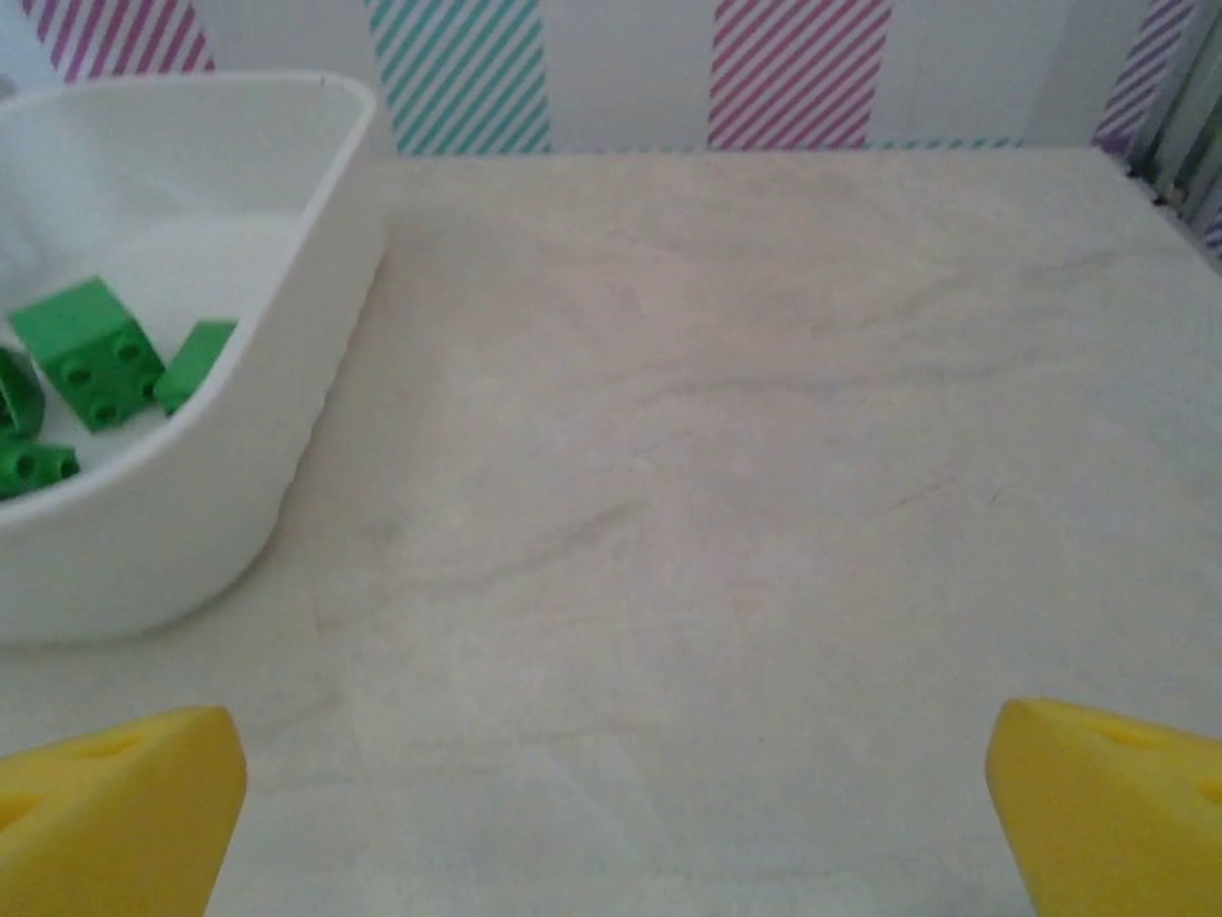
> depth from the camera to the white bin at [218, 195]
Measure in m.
Roughly 0.334 m.
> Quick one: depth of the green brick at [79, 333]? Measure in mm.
About 240 mm.
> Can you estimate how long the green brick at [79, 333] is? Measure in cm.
Around 4.9 cm long.
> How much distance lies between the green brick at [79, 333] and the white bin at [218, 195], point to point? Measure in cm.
My estimate is 12.2 cm.
